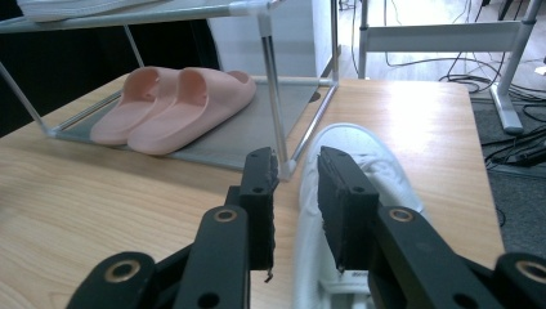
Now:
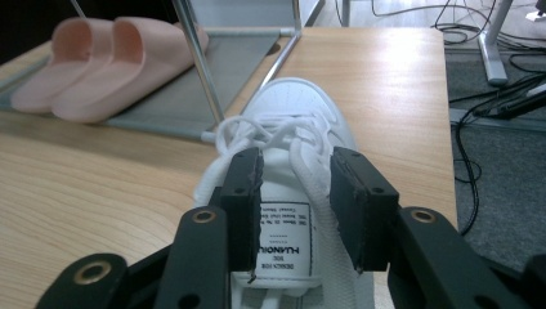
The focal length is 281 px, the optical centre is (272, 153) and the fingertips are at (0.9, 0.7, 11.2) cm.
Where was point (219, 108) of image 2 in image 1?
[284, 145]
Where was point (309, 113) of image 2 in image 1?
[373, 153]
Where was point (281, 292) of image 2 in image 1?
[365, 298]
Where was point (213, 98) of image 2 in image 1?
[280, 136]
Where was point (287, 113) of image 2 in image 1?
[355, 153]
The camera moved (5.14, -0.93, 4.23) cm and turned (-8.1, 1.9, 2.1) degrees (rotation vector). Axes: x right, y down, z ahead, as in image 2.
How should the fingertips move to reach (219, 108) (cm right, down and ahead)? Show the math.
In image 1: (284, 145)
Lens distortion: small
With the camera's turn undone = (284, 145) rotated by (8.1, -1.9, -2.1) degrees = (274, 105)
Shift in x = 274 − 219 = 55 px
Pixels from centre = 274 − 272 = 2 px
Depth = (focal length × move right − pixels from centre × move ahead) / shift = (281 × 5.14 − 2 × 4.23) / 55 = (1444.34 − 8.46) / 55 = 1435.88 / 55 = 26.1 cm
Right of the camera = (x − centre x) × depth / focal length = (219 − 272) × 26.1 / 281 = -4.9 cm
Down from the camera = (y − centre y) × depth / focal length = (108 − 153) × 26.1 / 281 = -4.2 cm
From the fingertips = (right, down, depth) − fingertips = (-4.9, -4.2, 26.1) − (0.9, 0.7, 11.2) = (-5.8, -4.9, 14.9) cm
Is that point where the fingertips would close? no
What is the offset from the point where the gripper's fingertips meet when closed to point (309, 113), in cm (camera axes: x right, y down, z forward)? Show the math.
In image 1: (373, 153)
Lens distortion: small
With the camera's turn undone = (373, 153) rotated by (8.1, -1.9, -2.1) degrees = (363, 110)
Shift in x = 363 − 309 = 54 px
Pixels from centre = 363 − 272 = 91 px
Depth = (focal length × move right − pixels from centre × move ahead) / shift = (281 × 5.14 − 91 × 4.23) / 54 = (1444.34 − 384.93) / 54 = 1059.41 / 54 = 19.6 cm
Right of the camera = (x − centre x) × depth / focal length = (309 − 272) × 19.6 / 281 = 2.6 cm
Down from the camera = (y − centre y) × depth / focal length = (113 − 153) × 19.6 / 281 = -2.8 cm
From the fingertips = (right, down, depth) − fingertips = (2.6, -2.8, 19.6) − (0.9, 0.7, 11.2) = (1.7, -3.5, 8.4) cm
Is that point where the fingertips would close? no
